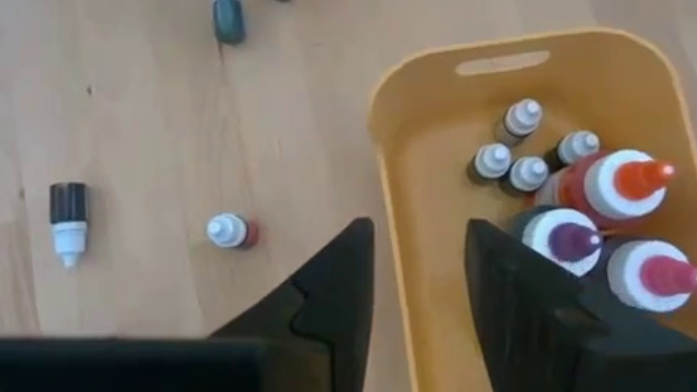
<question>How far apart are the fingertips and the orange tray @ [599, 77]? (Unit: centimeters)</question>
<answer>19.0</answer>
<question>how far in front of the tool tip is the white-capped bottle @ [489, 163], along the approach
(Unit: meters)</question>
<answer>0.147</answer>
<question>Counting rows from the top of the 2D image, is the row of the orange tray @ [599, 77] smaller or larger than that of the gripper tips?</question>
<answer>smaller</answer>
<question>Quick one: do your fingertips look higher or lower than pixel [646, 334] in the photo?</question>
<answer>higher</answer>
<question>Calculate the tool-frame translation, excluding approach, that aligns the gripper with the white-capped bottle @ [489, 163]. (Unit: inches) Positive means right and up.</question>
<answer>(1.9, -1.2)</answer>
